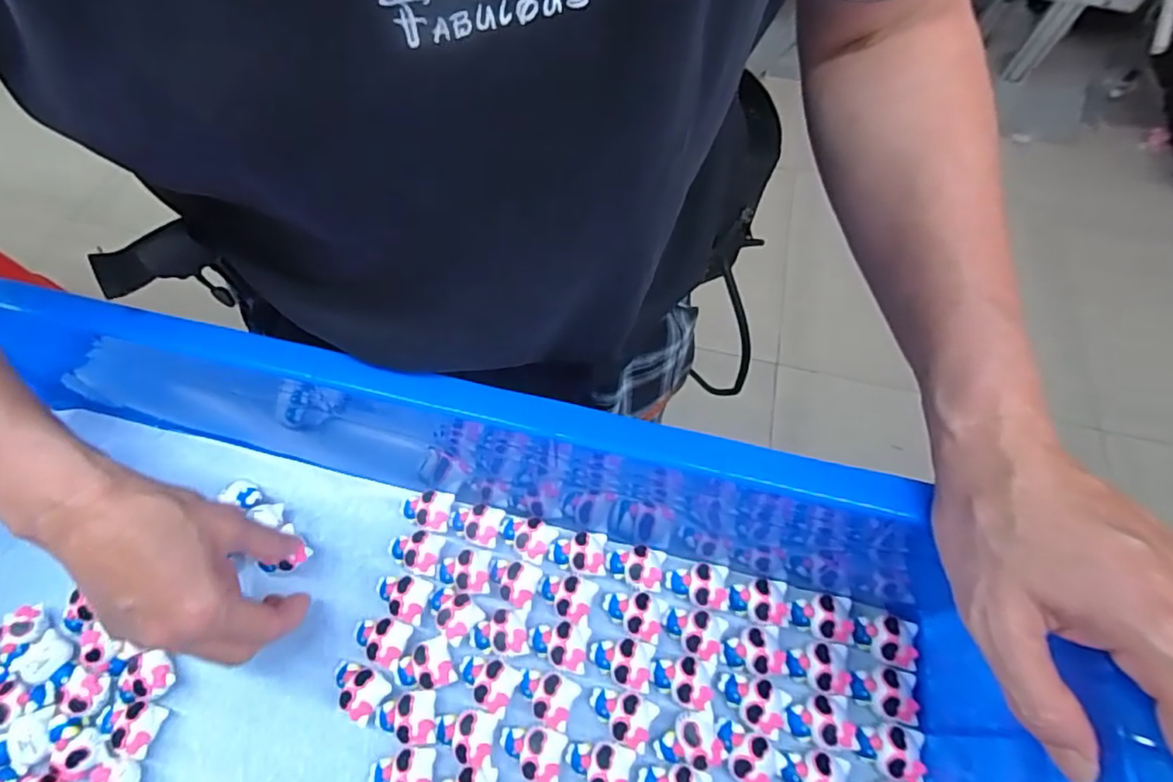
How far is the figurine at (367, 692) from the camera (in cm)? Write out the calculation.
Opposite edges: (361, 664), (361, 723)
Physical size ≈ 3.4 cm
Size in the image = 723 - 664 = 59 px
Focal length ≈ 610 px
Distance from the camera = focal length · physical size / size in the image = 610 · 3.4 / 59 = 35.2 cm
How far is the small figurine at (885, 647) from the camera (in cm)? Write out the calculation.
Opposite edges: (852, 636), (916, 636)
Physical size ≈ 3.6 cm
Size in the image = 916 - 852 = 64 px
Distance from the camera = focal length · physical size / size in the image = 610 · 3.6 / 64 = 34.3 cm
